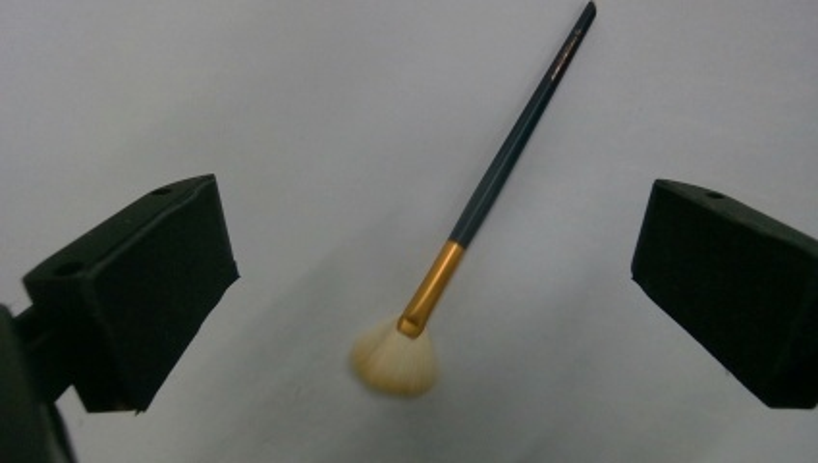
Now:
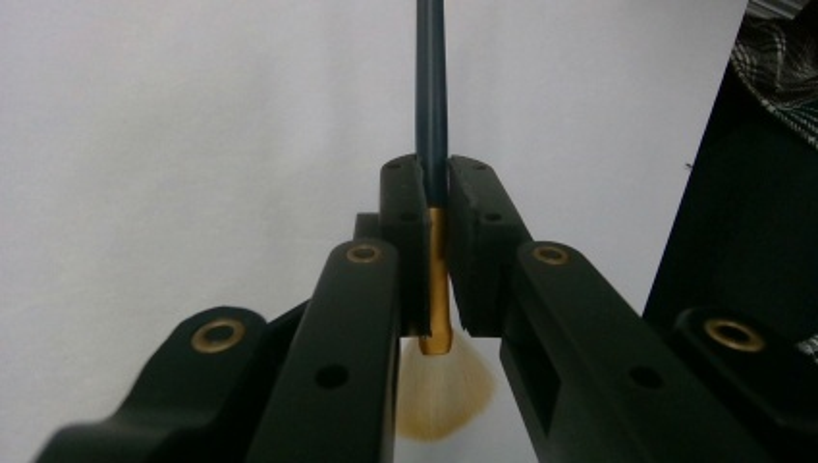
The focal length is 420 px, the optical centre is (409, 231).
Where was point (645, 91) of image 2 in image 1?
out of view
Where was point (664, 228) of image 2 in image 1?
out of view
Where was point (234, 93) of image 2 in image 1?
[757, 110]
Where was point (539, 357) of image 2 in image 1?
on the gripper
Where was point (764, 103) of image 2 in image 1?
out of view
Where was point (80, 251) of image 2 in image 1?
[572, 229]
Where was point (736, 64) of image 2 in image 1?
out of view
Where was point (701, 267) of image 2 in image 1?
out of view
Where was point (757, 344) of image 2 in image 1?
on the gripper
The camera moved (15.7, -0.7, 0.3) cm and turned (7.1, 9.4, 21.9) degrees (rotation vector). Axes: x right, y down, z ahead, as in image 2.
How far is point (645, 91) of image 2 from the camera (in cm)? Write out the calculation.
Same point in image 1: out of view, so can't triangulate
Depth ≈ 19.8 cm
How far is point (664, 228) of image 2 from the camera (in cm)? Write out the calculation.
Same point in image 1: out of view, so can't triangulate
Depth ≈ 17.8 cm
